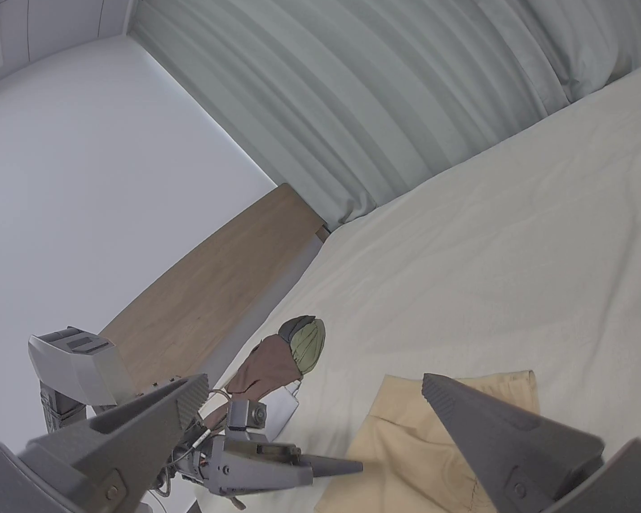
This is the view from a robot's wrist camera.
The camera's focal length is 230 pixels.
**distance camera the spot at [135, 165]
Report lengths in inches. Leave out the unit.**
40.3

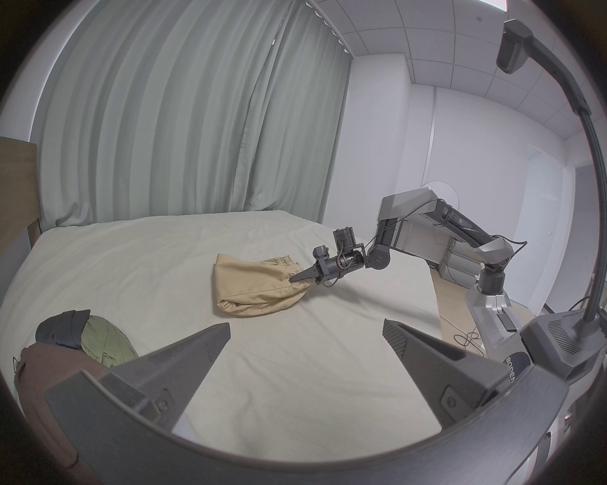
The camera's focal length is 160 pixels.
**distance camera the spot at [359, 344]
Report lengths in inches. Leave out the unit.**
12.4

